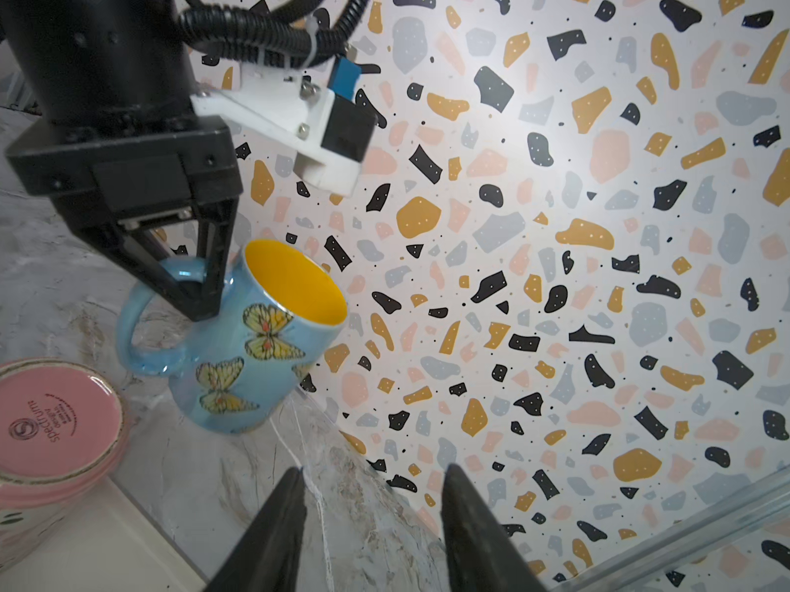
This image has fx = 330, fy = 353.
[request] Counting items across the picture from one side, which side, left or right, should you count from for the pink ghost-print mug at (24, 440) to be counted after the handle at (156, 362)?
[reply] right
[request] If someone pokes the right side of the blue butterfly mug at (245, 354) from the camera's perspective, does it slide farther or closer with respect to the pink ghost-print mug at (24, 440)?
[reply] closer
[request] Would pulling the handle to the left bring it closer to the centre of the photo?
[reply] no
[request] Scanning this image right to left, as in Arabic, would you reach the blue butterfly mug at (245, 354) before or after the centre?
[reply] after
